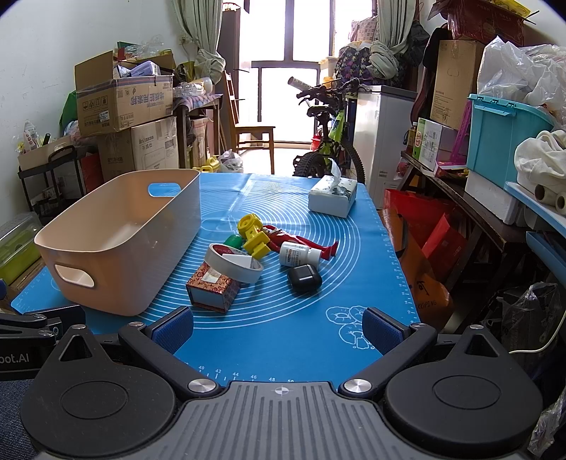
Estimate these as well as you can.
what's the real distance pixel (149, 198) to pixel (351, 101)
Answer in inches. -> Taking depth into account, pixel (149, 198) and pixel (351, 101) are 76.3 in apart.
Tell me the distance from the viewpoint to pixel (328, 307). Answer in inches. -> Pixel (328, 307) is at a depth of 13.5 in.
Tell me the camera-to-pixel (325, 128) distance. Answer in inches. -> From the lens, pixel (325, 128) is about 42.9 in away.
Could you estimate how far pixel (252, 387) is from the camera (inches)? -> Looking through the camera, pixel (252, 387) is about 2.3 in away.
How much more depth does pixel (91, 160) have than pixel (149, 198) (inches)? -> The difference in camera distance, pixel (91, 160) minus pixel (149, 198), is 19.0 in.
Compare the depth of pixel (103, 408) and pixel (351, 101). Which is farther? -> Of pixel (103, 408) and pixel (351, 101), the one farther from the camera is pixel (351, 101).
